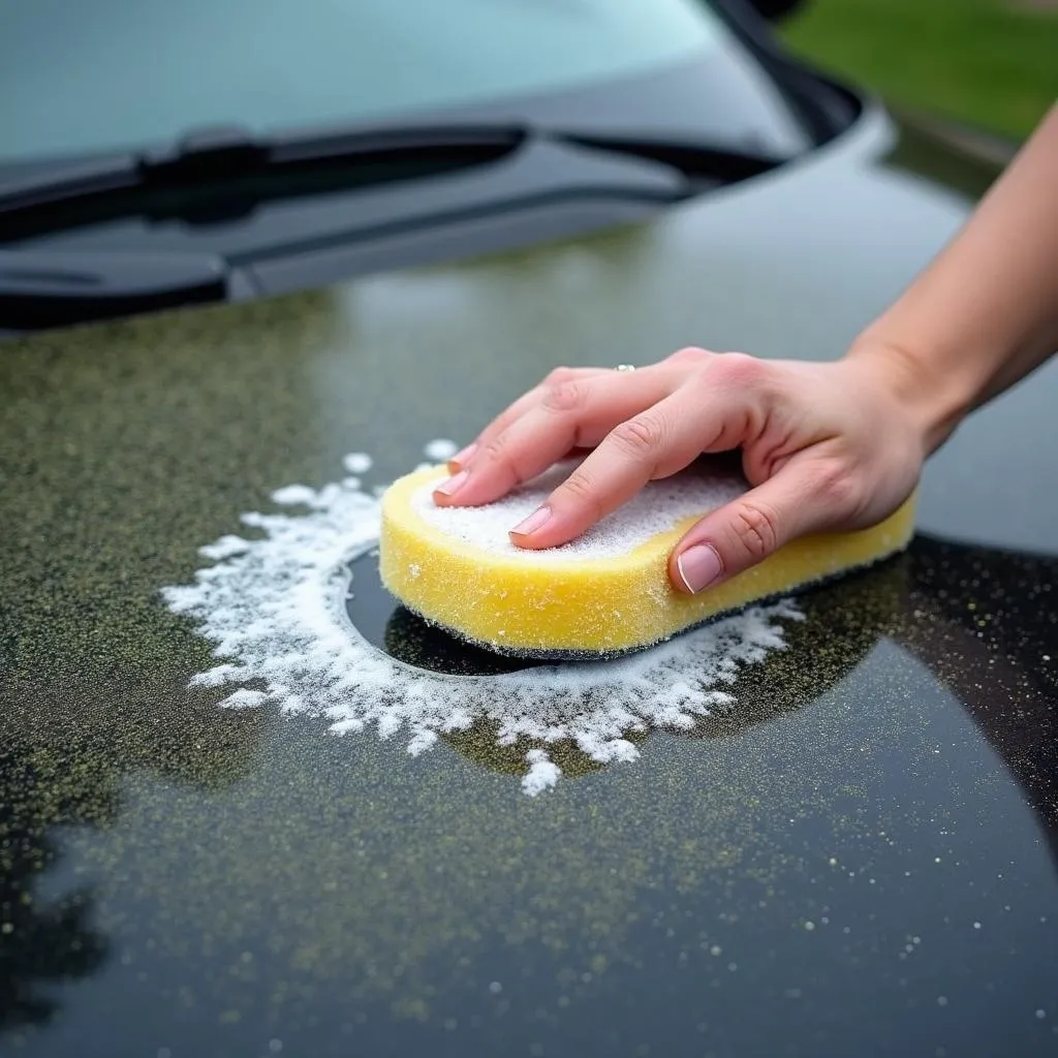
Distance of the yellow sponge from the lens? Tell me briefly. Roughly 66.9 cm from the viewpoint.
